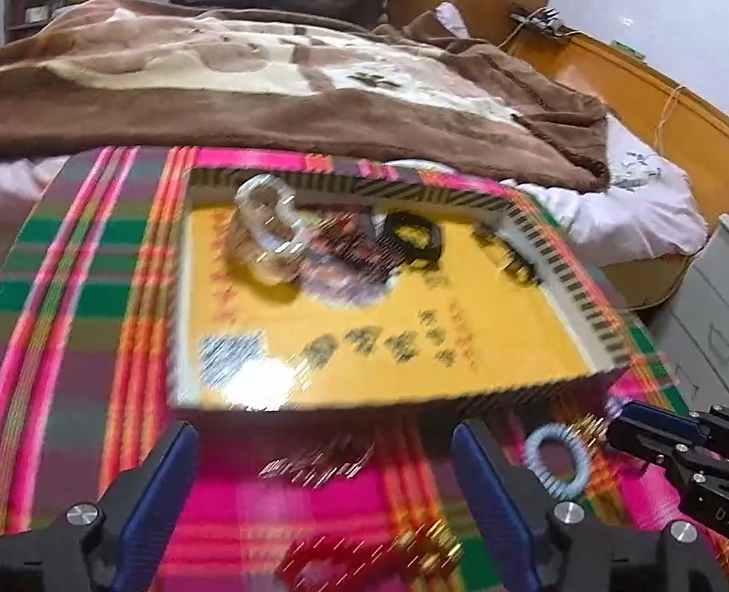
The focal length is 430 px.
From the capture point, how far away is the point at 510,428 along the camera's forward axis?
10.36 inches

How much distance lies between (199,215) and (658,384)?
45.0 cm

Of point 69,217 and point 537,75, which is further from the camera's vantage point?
point 537,75

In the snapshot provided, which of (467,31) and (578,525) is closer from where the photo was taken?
(578,525)

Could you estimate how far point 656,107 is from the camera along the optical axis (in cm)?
125.6

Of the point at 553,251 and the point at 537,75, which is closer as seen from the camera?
the point at 553,251

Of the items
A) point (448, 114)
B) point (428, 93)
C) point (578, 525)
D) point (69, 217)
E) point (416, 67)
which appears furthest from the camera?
point (416, 67)

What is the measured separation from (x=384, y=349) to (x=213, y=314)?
11.3 centimetres

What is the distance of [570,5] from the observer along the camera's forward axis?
1634 millimetres

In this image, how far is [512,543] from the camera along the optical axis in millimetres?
75

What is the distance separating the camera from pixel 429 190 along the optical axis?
41.5 centimetres

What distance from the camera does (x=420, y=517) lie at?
204mm

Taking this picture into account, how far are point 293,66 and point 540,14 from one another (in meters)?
1.546

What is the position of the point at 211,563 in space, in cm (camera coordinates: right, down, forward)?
(-6.7, 12.0, 15.8)

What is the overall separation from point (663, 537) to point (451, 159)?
72.9 cm

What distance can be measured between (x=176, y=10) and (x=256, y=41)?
29.76 inches

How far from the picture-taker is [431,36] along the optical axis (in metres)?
1.717

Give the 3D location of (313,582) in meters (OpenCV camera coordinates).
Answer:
(-0.021, 0.131, 0.165)

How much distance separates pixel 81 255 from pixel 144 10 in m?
1.559

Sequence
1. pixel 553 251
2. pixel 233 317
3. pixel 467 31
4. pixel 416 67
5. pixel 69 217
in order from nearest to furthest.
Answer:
pixel 233 317 < pixel 69 217 < pixel 553 251 < pixel 416 67 < pixel 467 31

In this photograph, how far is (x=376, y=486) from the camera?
212mm

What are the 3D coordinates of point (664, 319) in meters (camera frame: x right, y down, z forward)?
(0.838, 0.055, 0.989)

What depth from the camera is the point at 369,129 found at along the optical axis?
71.6cm
